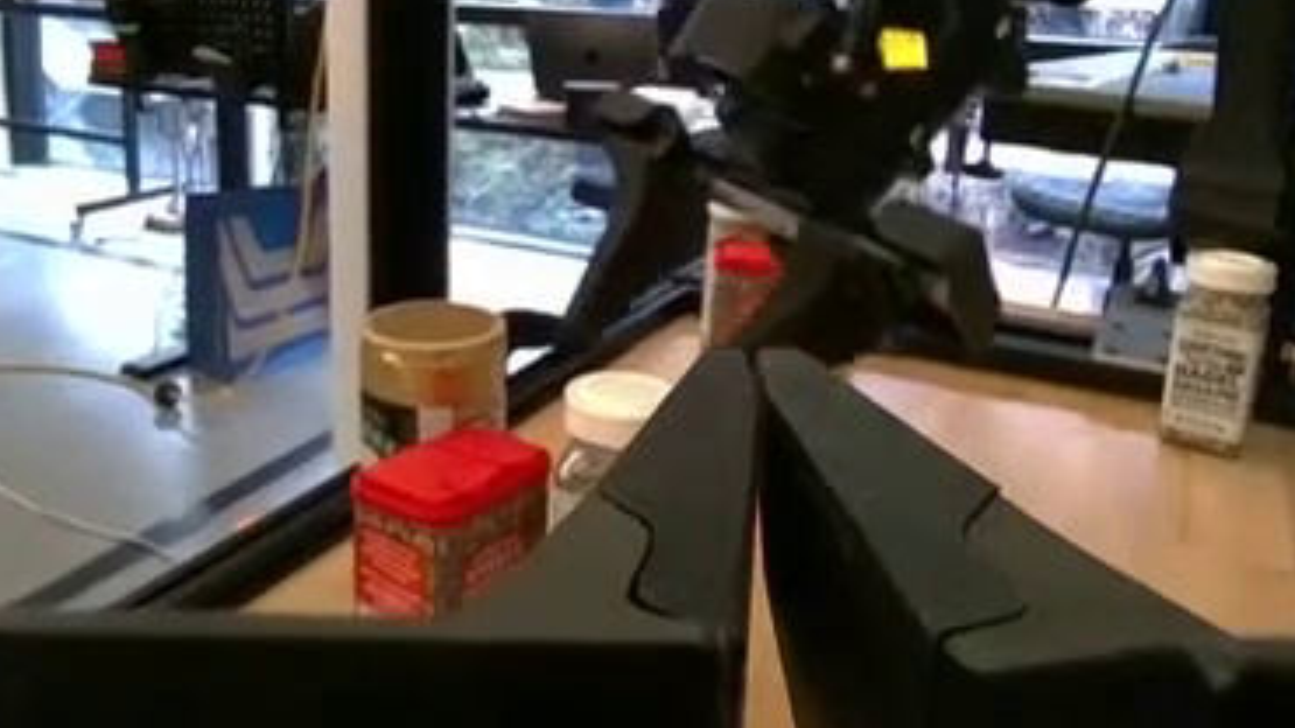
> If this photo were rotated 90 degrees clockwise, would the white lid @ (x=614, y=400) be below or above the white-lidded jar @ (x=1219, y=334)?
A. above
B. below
A
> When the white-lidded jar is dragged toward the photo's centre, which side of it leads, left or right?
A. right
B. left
B
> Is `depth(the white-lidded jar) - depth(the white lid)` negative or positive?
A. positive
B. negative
A
